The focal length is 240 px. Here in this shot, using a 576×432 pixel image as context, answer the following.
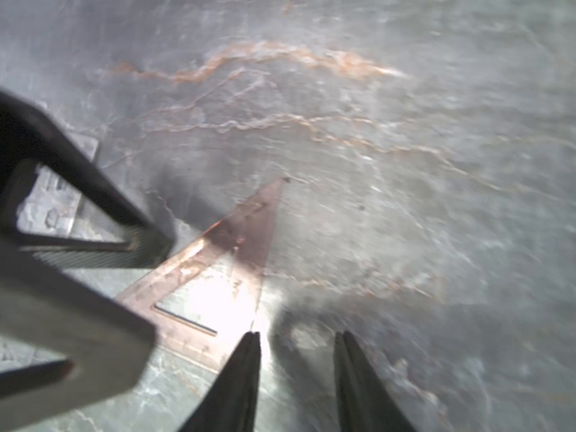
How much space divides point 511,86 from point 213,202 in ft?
0.446

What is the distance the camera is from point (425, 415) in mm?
90

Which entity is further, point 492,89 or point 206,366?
point 206,366

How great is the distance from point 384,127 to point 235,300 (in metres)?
0.099

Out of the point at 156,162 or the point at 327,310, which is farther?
the point at 156,162

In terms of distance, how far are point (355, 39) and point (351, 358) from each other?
125 mm

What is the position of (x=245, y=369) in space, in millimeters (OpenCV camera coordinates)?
(-13, 43, 74)

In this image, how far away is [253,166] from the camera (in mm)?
119

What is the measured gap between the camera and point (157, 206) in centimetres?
13.1

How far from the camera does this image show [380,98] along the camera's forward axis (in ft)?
0.347

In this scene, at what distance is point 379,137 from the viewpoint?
104 millimetres

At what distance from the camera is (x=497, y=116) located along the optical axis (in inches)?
3.65

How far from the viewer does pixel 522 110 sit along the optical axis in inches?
3.57

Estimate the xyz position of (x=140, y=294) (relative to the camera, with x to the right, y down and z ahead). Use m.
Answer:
(-0.076, 0.038, 0.128)

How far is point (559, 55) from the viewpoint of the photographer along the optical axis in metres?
0.089

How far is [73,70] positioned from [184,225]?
0.440ft

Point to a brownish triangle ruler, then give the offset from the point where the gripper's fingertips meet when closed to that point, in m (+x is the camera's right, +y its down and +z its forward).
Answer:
[216, 262], offset (-0.037, -0.028, 0.022)
